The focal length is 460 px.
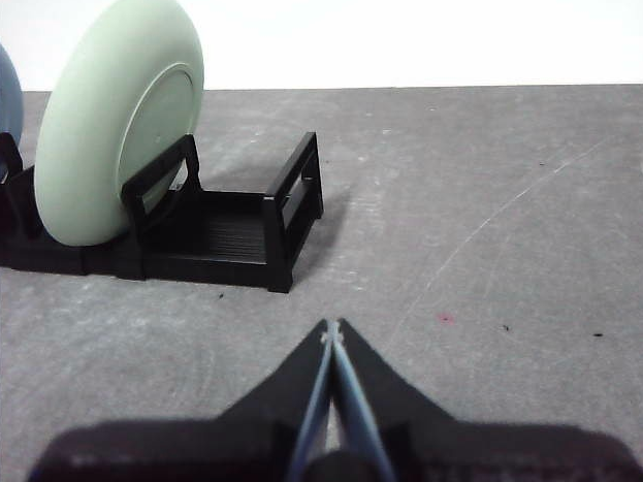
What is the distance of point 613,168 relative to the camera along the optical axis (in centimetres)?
45.2

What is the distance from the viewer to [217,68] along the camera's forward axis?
79.8 cm

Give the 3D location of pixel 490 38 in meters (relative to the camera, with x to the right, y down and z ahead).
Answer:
(0.250, -0.299, 0.684)

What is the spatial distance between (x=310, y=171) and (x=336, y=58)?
1.401ft

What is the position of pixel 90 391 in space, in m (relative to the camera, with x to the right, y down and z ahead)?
(-0.136, 0.089, 0.278)

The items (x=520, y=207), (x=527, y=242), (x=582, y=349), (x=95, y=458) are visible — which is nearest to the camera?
(x=95, y=458)

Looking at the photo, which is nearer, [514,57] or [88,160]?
[88,160]

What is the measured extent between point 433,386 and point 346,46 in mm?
613

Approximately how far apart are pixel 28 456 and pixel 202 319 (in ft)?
0.394

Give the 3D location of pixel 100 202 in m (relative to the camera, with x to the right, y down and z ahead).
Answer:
(-0.149, -0.026, 0.319)

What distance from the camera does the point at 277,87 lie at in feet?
2.600

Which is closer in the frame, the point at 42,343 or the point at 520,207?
the point at 42,343

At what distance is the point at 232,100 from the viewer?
0.743 m

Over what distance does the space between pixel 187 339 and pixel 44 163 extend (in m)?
0.135

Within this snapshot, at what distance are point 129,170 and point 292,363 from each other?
275 mm

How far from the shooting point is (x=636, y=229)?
365 mm

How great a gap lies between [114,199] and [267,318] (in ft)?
0.442

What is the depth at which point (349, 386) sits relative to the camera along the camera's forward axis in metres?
0.097

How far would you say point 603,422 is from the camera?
232 millimetres

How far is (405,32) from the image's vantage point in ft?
2.315

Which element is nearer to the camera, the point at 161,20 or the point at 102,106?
the point at 102,106

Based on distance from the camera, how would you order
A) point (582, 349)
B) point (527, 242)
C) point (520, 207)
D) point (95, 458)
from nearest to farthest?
point (95, 458)
point (582, 349)
point (527, 242)
point (520, 207)

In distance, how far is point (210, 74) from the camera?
80.5 centimetres
